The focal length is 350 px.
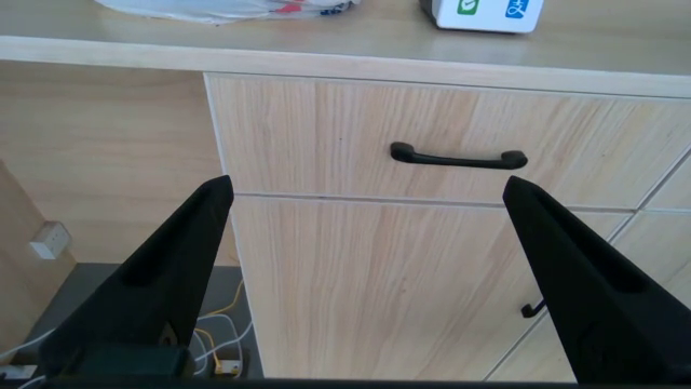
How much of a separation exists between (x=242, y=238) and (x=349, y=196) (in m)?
0.14

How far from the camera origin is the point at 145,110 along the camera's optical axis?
2.798 feet

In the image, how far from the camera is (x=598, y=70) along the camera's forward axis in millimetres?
274

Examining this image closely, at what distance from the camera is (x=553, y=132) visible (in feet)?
1.00

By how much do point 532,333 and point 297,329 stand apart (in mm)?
370

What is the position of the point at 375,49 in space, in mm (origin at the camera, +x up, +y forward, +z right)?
(117, 275, 22)

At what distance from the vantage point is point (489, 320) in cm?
53.7

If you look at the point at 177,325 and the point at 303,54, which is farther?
the point at 303,54

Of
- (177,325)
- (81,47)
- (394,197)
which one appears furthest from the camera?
(394,197)

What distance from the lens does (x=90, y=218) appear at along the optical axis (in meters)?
1.11

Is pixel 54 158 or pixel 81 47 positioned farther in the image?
pixel 54 158

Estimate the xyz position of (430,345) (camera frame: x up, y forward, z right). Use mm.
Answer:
(-236, 595, 138)

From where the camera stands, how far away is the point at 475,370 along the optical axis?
26.65 inches

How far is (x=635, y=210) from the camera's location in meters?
0.37

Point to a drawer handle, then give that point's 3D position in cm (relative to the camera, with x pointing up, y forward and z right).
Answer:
(459, 159), at (3.6, 30.5, 9.5)

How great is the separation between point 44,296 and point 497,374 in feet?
4.24

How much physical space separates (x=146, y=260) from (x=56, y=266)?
1387mm

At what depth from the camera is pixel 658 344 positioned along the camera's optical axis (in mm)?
68
